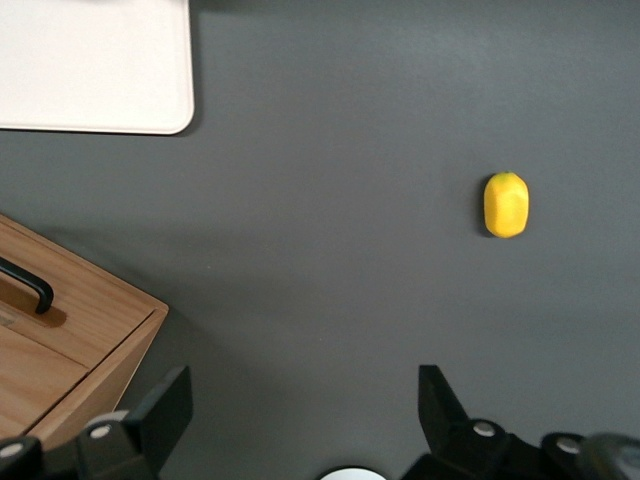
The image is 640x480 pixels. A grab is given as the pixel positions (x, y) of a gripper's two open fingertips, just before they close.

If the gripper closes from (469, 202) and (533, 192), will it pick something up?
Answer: Yes

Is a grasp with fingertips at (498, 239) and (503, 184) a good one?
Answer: No

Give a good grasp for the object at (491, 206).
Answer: [[471, 203], [529, 197]]

